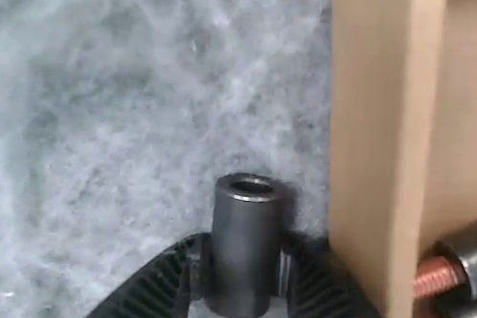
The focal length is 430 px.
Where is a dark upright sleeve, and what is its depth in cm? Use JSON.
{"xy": [247, 242], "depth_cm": 10.9}
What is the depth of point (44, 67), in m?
0.11
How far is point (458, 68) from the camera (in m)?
0.13
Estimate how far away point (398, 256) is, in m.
0.09
